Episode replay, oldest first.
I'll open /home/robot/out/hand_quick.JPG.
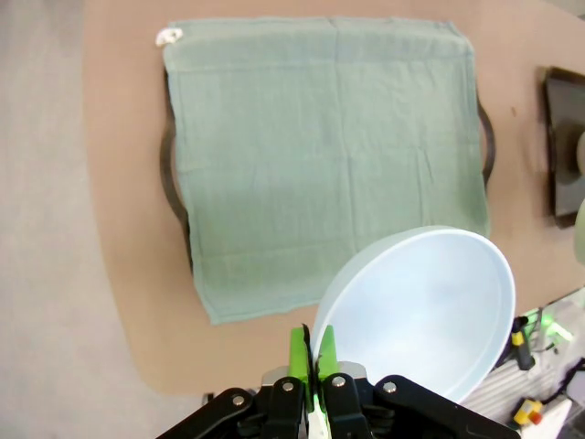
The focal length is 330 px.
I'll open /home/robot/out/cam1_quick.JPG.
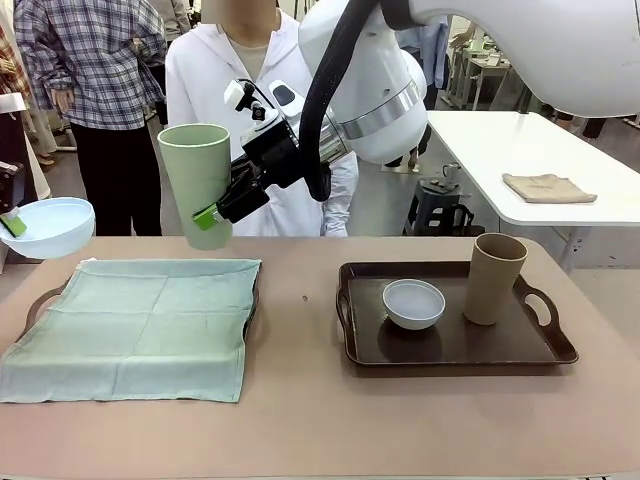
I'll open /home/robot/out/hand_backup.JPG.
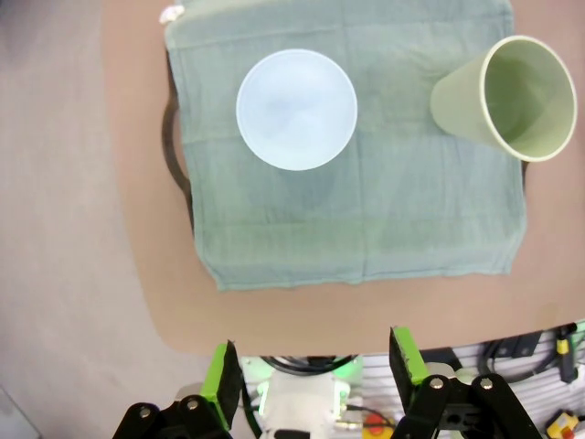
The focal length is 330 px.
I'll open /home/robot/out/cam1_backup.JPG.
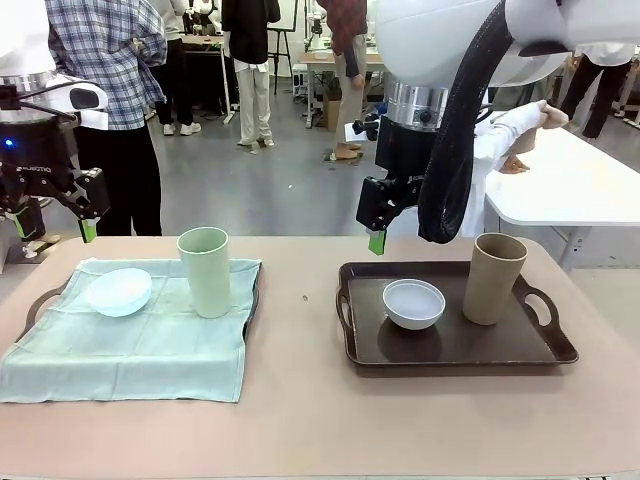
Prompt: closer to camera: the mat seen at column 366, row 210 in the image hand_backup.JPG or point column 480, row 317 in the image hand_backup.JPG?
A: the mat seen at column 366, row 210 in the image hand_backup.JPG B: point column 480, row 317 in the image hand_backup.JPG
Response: A

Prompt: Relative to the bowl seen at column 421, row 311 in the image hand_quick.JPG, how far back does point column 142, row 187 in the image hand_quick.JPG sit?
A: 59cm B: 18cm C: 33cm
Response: B

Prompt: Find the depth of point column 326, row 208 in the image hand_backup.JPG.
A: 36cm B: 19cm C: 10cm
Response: A

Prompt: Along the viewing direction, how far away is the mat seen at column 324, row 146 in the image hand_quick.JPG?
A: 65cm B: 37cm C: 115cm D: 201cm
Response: B

